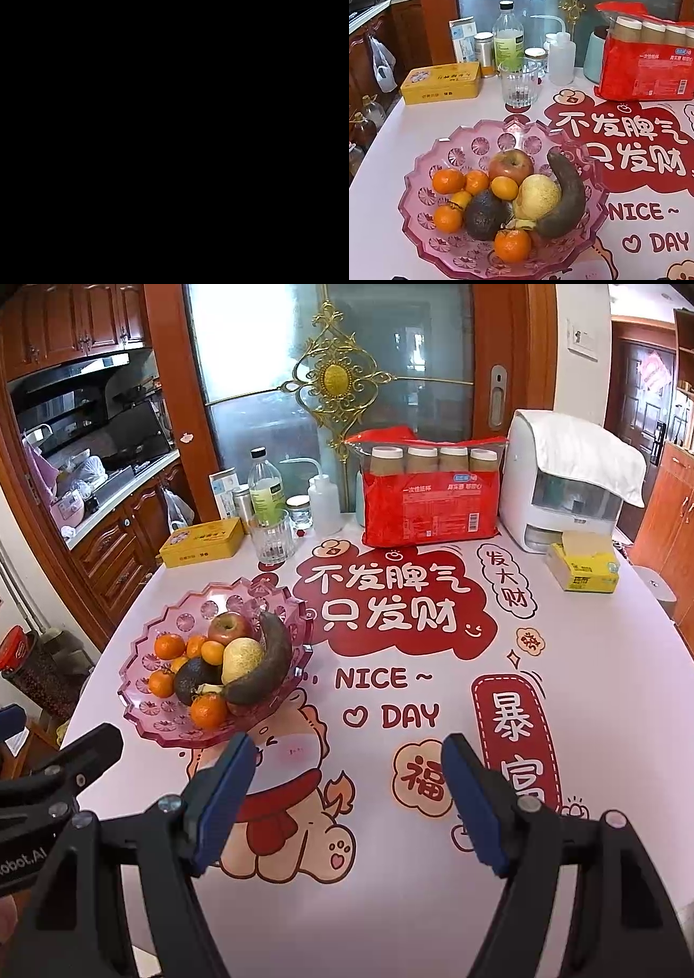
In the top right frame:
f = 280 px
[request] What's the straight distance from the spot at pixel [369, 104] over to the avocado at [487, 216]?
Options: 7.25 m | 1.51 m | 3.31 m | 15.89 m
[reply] 1.51 m
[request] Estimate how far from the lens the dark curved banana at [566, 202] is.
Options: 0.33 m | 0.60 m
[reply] 0.33 m
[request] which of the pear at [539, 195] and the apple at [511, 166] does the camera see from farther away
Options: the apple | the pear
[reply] the apple
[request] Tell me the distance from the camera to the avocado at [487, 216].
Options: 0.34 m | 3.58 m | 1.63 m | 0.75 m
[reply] 0.34 m
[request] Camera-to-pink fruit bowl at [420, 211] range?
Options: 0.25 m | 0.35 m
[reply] 0.35 m
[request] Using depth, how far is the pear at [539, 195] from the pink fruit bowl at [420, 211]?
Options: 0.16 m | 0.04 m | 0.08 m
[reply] 0.16 m
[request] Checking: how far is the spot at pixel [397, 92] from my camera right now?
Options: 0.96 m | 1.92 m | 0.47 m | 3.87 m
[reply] 1.92 m
